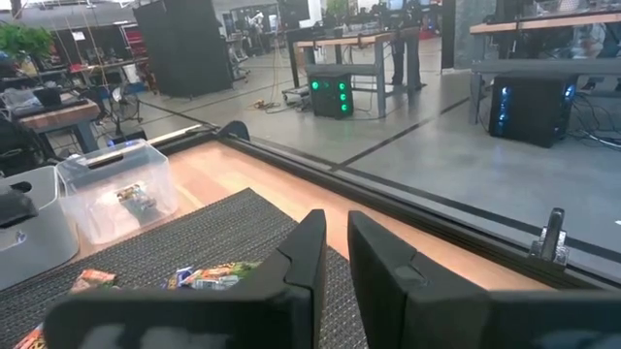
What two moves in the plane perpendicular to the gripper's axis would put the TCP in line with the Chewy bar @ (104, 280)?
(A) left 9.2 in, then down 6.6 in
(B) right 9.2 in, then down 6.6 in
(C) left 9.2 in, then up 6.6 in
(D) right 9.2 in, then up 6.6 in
(A)

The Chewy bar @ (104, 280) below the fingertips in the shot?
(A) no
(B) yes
(B)

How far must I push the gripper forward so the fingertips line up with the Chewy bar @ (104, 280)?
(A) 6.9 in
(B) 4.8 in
(A)

